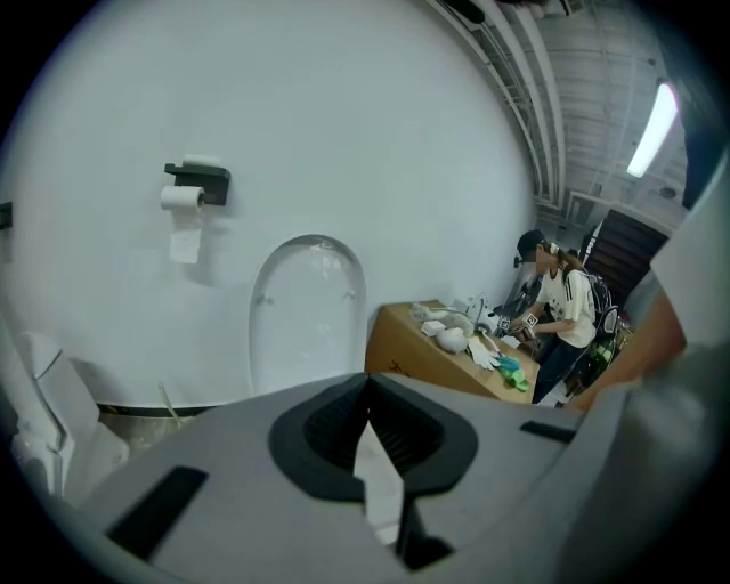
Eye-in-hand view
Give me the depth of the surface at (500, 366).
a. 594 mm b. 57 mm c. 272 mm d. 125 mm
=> a
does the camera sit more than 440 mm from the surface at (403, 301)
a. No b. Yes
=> b
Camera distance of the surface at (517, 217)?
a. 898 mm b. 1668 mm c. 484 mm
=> b
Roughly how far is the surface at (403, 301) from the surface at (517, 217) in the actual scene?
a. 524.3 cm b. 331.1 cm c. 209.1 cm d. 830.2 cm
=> c
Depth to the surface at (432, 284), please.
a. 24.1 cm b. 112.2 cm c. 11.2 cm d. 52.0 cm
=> b
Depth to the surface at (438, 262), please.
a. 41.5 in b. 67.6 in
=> a
